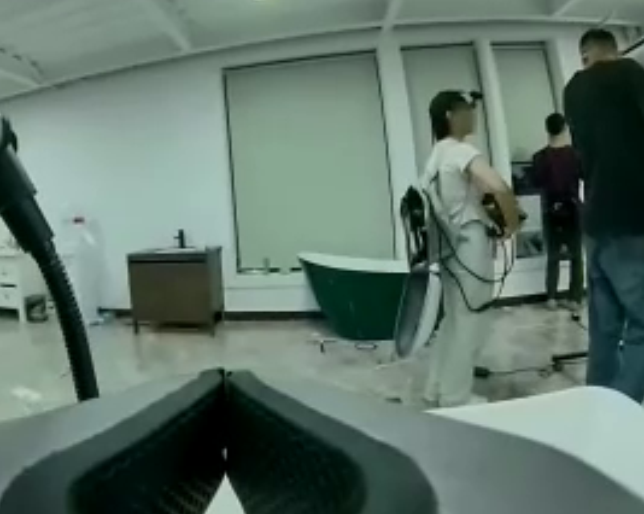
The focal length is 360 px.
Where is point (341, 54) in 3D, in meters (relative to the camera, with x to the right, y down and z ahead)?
(0.387, -2.800, 4.705)

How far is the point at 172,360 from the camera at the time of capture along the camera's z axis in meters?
3.615

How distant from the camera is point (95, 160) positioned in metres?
4.518

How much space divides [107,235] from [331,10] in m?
4.537

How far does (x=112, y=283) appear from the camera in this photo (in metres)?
4.800

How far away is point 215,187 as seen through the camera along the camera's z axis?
4.735 m

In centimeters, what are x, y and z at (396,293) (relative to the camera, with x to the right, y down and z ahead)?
(75.7, 37.0, 384.3)

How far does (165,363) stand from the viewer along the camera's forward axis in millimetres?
3521

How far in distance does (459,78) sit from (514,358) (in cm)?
367.2

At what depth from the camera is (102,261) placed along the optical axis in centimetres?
474.9

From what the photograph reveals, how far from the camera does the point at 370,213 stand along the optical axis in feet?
16.657

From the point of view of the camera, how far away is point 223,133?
4.637m

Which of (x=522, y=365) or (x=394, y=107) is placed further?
(x=394, y=107)

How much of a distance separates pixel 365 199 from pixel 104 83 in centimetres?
424.0

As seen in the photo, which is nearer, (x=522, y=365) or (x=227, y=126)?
(x=522, y=365)

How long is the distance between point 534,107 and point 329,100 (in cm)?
304.7

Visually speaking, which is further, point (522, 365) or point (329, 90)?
point (329, 90)

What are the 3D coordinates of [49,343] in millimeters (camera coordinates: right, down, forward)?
(-3248, 1234, 3708)

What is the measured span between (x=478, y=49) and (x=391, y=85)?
4.739ft

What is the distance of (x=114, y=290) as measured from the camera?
15.810 ft

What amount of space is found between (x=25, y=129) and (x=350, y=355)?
5843 millimetres
